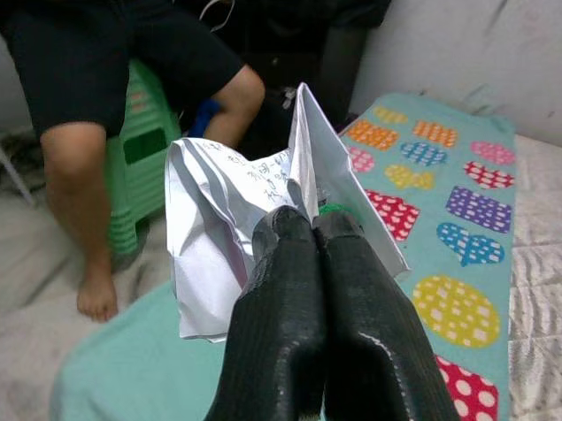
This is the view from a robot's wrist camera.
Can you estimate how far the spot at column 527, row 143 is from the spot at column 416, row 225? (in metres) 0.728 m
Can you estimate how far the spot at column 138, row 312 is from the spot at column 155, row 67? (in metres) 0.679 m
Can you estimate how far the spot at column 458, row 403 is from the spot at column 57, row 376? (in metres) 0.471 m
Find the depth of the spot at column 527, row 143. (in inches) 45.4 in
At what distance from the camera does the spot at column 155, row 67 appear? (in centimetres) 91.3 cm
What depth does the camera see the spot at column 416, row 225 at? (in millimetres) 710 mm
